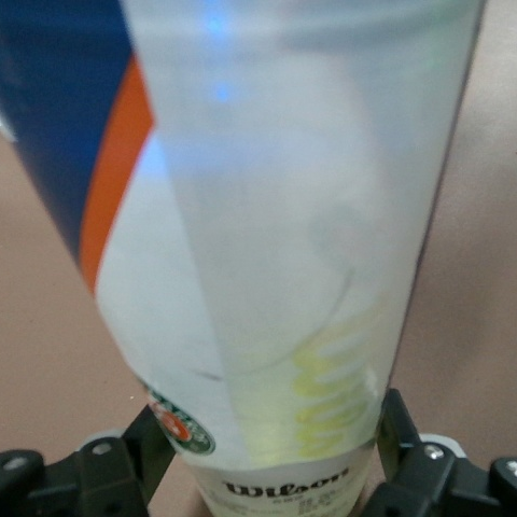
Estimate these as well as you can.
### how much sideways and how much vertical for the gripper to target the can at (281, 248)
You'd go 0.006 metres right and 0.073 metres up.

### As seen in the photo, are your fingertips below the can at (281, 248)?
Yes.

